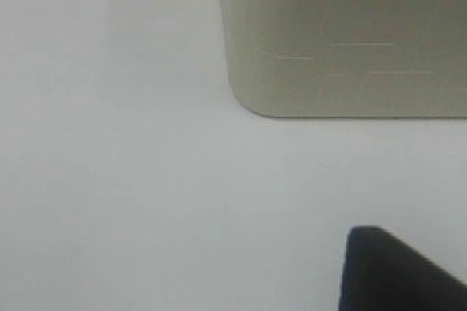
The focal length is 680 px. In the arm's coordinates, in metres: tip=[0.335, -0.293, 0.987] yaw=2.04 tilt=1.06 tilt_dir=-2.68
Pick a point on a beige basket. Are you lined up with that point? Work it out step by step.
Beige basket: at (390, 6)
Where the gripper would land if lowered straight down: below the picture
Error right in the picture ≈ 0.144 m
Error up in the picture ≈ 0.217 m
Picture right, in the arm's axes = (cos(yaw), sin(yaw)) = (cos(2.04), sin(2.04)) = (-0.452, 0.892)
Picture up, in the arm's axes = (-sin(yaw), cos(yaw)) = (-0.892, -0.452)
Move = error right × picture right + error up × picture up = 0.144 × (-0.452, 0.892) + 0.217 × (-0.892, -0.452) = (-0.259, 0.030) m
Target = tip + move = (0.335, -0.293) + (-0.259, 0.030) = (0.076, -0.263) m
Length of the move = √((-0.259)² + 0.030²) = 0.261 m
Lined up (within 0.02 m)? 0.261 ≥ 0.02, so no
